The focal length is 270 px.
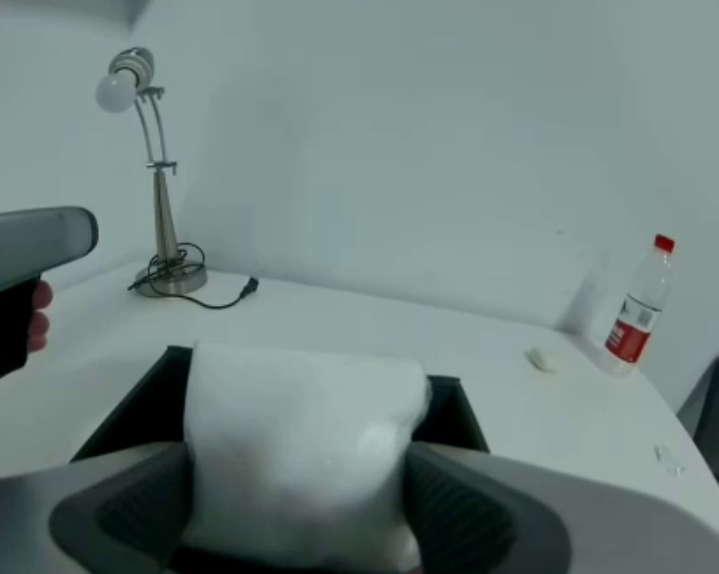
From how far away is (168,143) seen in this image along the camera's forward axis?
51.3cm

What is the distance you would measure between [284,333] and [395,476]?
0.317 metres

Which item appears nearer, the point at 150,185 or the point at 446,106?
the point at 446,106

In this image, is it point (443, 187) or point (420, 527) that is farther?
point (443, 187)

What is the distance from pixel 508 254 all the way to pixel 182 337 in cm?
56.4

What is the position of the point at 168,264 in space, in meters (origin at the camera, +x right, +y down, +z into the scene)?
(-0.370, -0.052, 0.434)

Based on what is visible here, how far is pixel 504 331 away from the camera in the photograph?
18.20 inches

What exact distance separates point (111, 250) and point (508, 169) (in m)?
0.923

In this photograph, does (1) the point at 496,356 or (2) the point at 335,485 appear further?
(1) the point at 496,356

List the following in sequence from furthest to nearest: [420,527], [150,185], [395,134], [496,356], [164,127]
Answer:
[150,185]
[164,127]
[395,134]
[496,356]
[420,527]

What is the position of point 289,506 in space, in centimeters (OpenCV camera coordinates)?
(-1.7, 6.4, 6.1)

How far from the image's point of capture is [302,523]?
0.060 metres

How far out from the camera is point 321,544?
0.059 meters

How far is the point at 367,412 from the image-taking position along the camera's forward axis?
76 mm

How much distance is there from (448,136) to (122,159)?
2.580ft

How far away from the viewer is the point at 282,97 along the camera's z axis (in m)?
0.452

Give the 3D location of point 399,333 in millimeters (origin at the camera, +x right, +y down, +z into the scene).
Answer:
(62, 71, 413)

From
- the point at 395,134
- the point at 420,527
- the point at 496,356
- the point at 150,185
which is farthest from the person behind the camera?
the point at 150,185

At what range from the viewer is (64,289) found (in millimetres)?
383

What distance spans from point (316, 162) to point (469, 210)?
0.955ft

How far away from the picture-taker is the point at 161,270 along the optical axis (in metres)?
0.421

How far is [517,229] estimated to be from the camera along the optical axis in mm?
467

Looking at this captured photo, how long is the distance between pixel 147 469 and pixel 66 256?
94 mm
